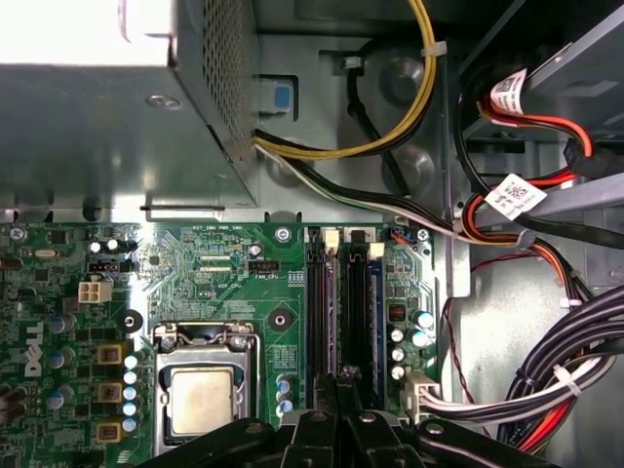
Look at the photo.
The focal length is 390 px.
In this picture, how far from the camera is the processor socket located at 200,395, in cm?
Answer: 18.6 cm
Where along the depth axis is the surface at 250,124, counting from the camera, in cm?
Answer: 16.7 cm
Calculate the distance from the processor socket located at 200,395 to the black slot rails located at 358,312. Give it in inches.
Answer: 3.4 in
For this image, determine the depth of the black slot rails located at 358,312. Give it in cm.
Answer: 18.4 cm
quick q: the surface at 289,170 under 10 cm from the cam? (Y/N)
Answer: N
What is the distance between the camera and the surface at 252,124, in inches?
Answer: 7.0 in
